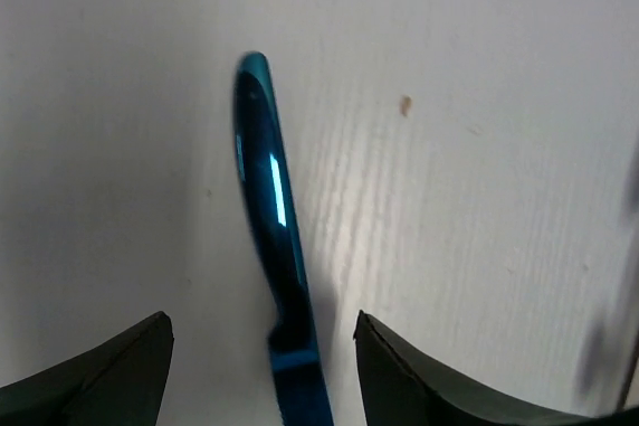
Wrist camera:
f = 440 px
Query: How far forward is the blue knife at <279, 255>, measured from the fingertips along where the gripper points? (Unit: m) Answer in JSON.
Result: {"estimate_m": 0.027}
